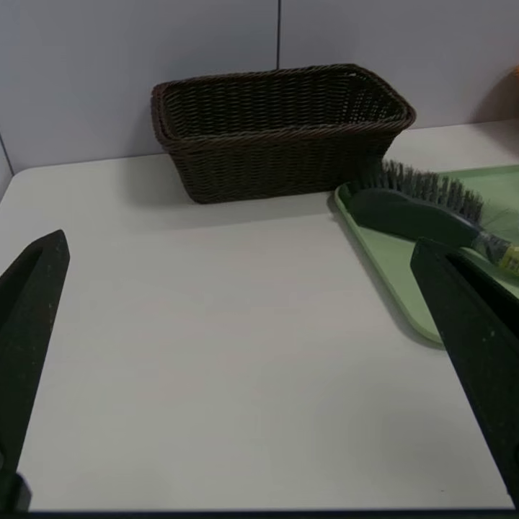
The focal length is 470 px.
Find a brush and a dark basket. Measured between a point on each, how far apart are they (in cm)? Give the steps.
Brush: at (408, 202), depth ≈ 47.2 cm
Dark basket: at (267, 134), depth ≈ 49.4 cm
Difference in the image plane ≈ 16.0 cm
Depth difference = 49.4 − 47.2 = 2.2 cm
Total distance = √(difference in the image plane² + depth difference²) = √(16.0² + 2.2²) = 16.2 cm
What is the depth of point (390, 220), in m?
0.492
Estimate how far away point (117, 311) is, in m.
0.440
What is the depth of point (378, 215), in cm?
49.6
